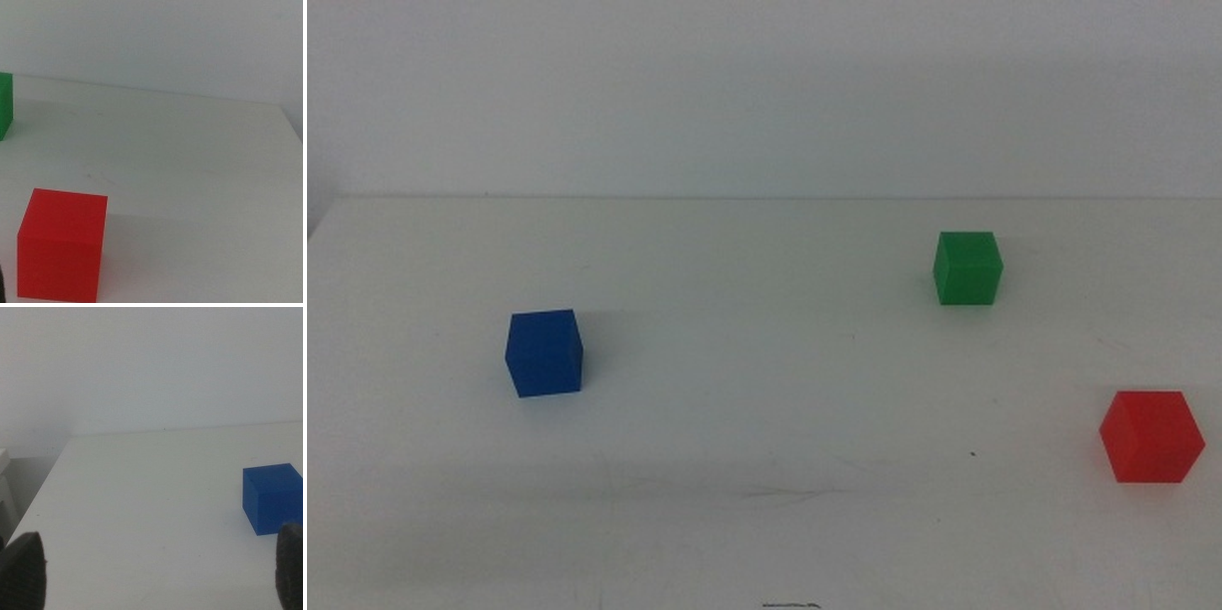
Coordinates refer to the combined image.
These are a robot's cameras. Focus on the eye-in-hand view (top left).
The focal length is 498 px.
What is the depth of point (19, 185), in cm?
43.0
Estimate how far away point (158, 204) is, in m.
0.43
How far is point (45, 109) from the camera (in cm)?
56.7
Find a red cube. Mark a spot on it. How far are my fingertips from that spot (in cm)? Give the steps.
Where the fingertips would meet: at (159, 287), depth ≈ 11.9 cm
Red cube: at (63, 245), depth ≈ 29.8 cm
Ahead = object depth − fingertip depth = 29.8 − 11.9 = 17.9 cm
Right of the fingertips ≈ -4.7 cm
Down from the fingertips ≈ 2.3 cm
Distance = √(ahead² + right² + down²) = √(17.9² + (-4.7)² + 2.3²) = 18.6 cm
